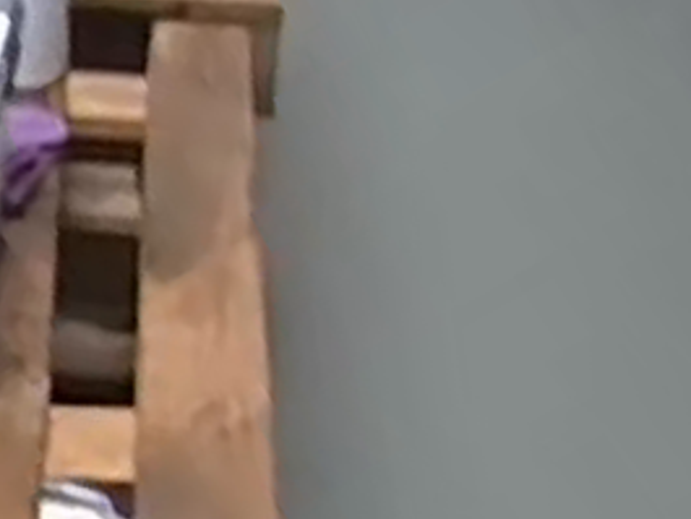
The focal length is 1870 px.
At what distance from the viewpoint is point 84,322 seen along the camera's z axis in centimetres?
208.1

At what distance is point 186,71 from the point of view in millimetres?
1690

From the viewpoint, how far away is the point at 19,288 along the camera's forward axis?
144.8cm

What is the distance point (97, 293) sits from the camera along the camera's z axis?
208.9 cm

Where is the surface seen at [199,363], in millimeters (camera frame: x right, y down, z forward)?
(-109, 78, 1387)

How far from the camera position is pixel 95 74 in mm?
1755

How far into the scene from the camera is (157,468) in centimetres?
130.4

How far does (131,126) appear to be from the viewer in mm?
1732

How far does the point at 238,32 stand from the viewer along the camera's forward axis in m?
1.75

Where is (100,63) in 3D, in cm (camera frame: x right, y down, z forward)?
(-23.8, -19.0, 179.4)

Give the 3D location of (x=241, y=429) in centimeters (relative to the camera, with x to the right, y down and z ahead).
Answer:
(-7.4, 12.0, 131.8)

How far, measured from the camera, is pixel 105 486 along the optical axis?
4.269ft
